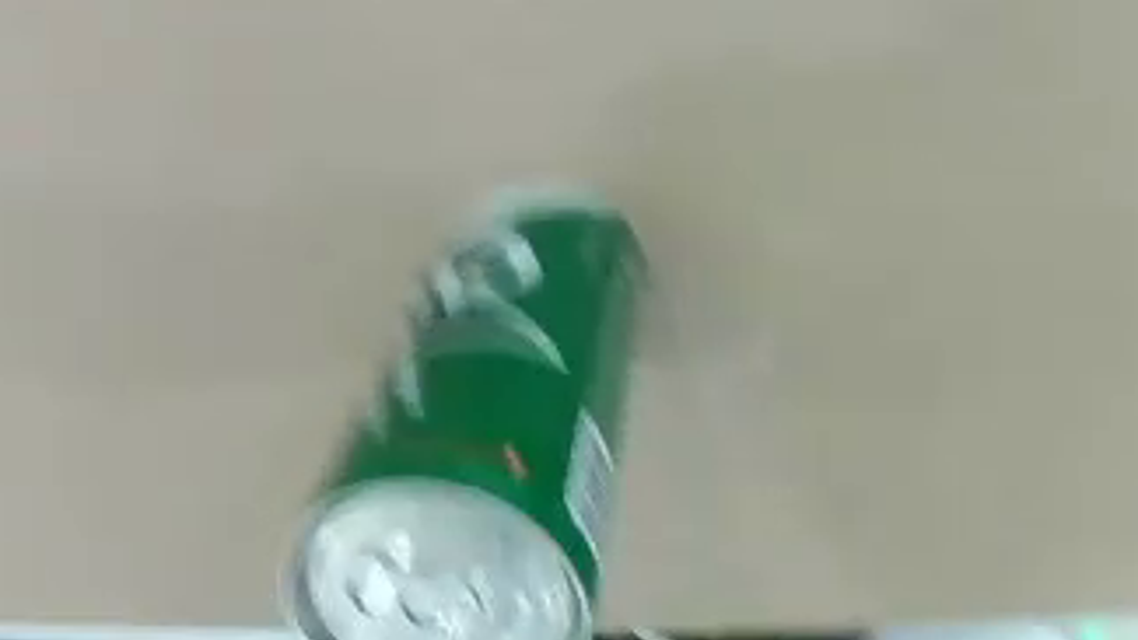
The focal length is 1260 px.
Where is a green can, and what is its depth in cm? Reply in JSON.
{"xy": [453, 533], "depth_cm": 19.9}
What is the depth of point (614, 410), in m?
0.253
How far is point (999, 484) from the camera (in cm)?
33.8
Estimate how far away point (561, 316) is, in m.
0.254
